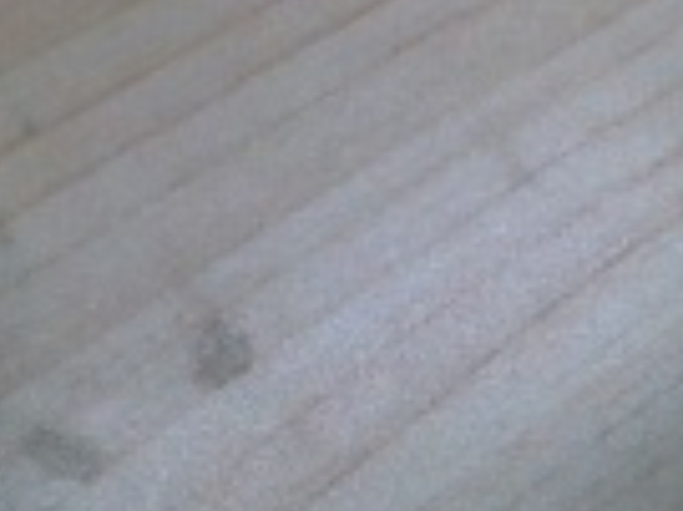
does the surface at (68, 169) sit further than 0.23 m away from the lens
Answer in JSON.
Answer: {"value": false}
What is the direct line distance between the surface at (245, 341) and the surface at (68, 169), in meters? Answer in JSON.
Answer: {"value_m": 0.025}
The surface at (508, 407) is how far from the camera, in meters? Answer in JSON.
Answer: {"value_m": 0.101}
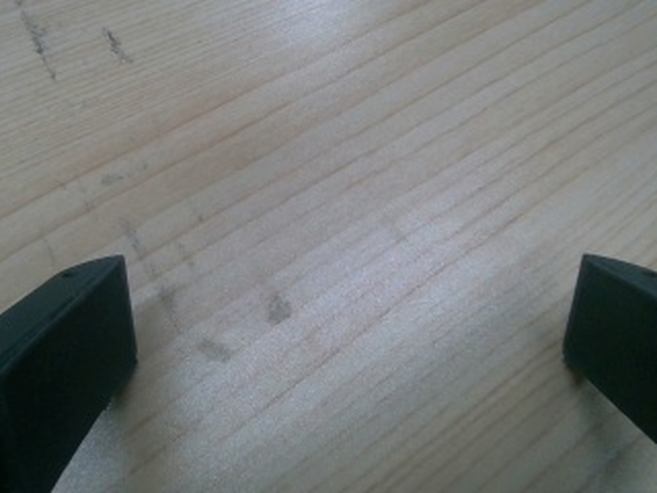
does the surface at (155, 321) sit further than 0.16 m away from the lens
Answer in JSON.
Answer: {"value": false}
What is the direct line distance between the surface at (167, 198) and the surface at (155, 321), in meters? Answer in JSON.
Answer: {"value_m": 0.032}
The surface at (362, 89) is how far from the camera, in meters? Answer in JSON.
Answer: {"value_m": 0.131}
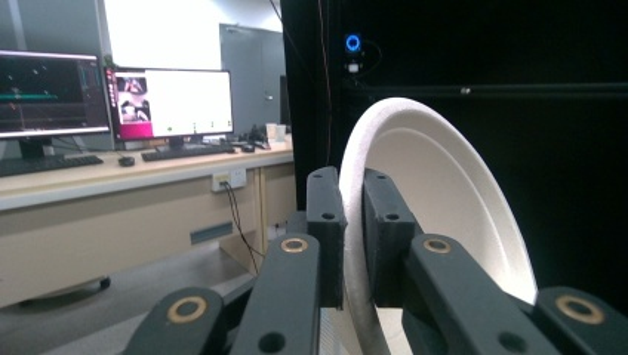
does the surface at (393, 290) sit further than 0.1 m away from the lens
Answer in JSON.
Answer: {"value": false}
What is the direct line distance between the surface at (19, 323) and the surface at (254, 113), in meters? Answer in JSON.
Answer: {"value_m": 3.456}
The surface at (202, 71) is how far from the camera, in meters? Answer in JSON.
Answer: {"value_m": 1.699}
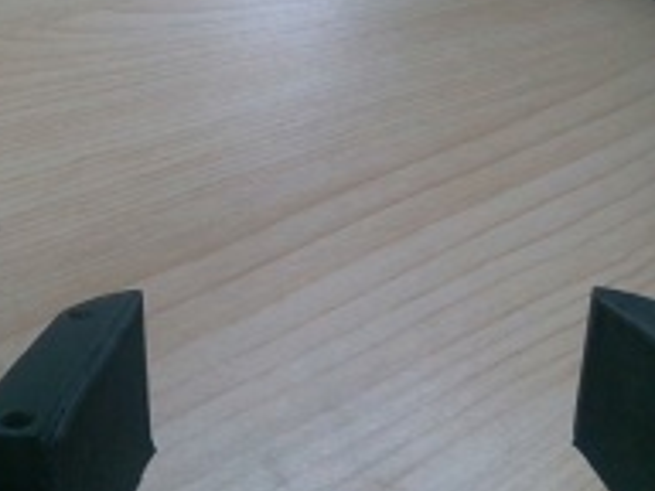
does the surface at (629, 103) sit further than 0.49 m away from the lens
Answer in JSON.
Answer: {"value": false}
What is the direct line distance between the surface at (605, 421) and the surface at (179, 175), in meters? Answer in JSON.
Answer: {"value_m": 0.139}
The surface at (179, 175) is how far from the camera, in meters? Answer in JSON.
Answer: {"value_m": 0.206}
